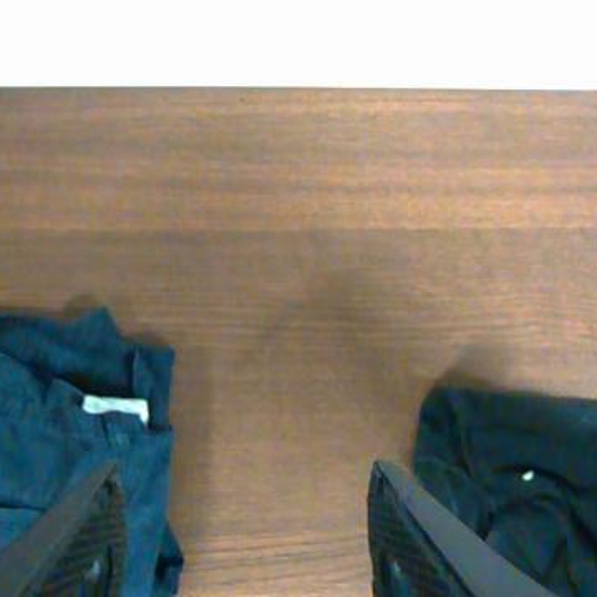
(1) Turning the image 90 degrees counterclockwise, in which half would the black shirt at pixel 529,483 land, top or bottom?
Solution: top
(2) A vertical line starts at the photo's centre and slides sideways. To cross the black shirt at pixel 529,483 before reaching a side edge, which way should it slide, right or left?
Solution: right
